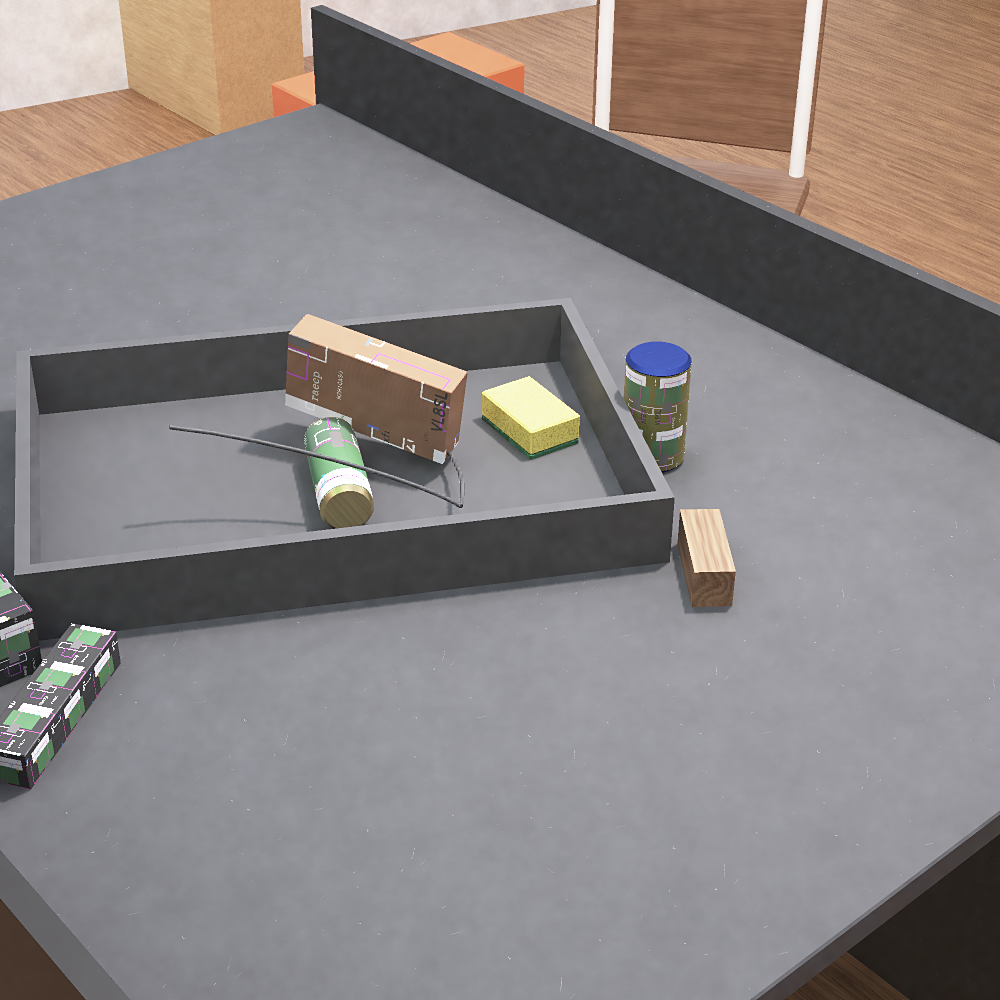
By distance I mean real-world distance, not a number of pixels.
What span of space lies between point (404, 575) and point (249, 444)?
30.7 centimetres

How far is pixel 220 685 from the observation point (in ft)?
5.13

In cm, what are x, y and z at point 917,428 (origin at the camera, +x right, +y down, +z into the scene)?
(44.5, -7.6, 192.0)

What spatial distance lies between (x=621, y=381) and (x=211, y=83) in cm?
289.2

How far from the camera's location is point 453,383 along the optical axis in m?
1.77

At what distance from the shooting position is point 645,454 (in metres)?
1.74

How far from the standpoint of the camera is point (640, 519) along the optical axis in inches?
66.22

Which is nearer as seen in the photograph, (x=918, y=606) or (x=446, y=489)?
(x=918, y=606)

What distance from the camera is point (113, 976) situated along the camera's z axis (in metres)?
1.30

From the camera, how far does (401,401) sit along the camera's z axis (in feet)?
5.89

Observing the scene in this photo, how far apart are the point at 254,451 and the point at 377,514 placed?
0.17 m

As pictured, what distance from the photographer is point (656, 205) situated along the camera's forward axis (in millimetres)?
2170

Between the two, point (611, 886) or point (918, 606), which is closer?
point (611, 886)

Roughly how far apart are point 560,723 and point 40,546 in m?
0.55

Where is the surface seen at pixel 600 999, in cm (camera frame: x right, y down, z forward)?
(7.2, 35.7, 128.5)

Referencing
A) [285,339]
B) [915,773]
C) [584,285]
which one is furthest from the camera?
[584,285]

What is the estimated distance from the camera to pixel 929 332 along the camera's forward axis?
6.281 ft
